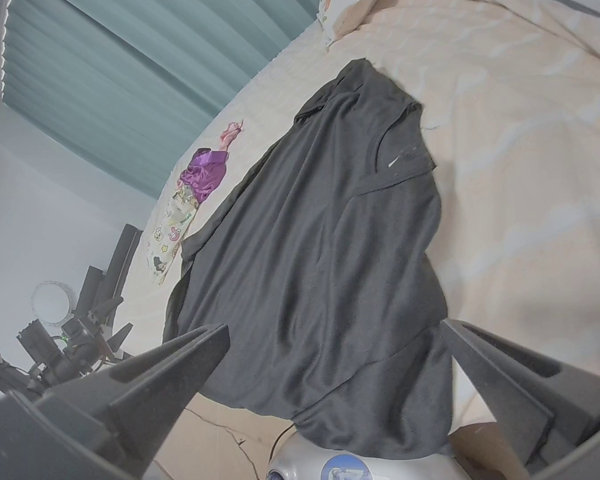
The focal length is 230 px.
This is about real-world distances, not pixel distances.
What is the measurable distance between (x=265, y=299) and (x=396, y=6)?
0.688m

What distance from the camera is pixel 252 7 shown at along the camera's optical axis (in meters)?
1.011

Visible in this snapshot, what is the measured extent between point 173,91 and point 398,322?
7.037ft

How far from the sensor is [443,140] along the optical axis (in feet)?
0.594

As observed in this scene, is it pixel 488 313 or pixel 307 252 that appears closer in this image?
pixel 488 313

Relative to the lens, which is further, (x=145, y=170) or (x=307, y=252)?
(x=145, y=170)

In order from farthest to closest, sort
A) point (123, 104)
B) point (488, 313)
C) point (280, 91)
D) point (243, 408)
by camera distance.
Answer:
point (123, 104), point (280, 91), point (243, 408), point (488, 313)

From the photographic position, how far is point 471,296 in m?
0.130

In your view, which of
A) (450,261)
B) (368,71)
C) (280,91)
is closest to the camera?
(450,261)

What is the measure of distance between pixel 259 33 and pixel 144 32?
2.815 feet

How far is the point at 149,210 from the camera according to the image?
274.1 cm

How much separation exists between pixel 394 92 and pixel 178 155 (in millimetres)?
2446

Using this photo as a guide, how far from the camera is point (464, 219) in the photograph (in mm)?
148

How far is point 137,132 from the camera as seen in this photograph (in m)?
1.886

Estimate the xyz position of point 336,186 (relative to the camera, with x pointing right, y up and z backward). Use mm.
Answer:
(40, 60, -253)

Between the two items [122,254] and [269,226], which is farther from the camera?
[122,254]

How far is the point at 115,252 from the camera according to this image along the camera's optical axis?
7.766 feet

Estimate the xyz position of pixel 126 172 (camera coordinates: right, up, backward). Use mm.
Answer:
(-2109, 745, -2381)

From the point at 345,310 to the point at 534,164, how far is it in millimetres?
182

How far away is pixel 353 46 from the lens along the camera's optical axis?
409 millimetres

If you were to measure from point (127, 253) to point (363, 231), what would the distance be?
311.3 centimetres

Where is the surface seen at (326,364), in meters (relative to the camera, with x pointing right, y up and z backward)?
(0.019, -0.098, -0.172)

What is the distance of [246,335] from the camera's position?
0.279 meters
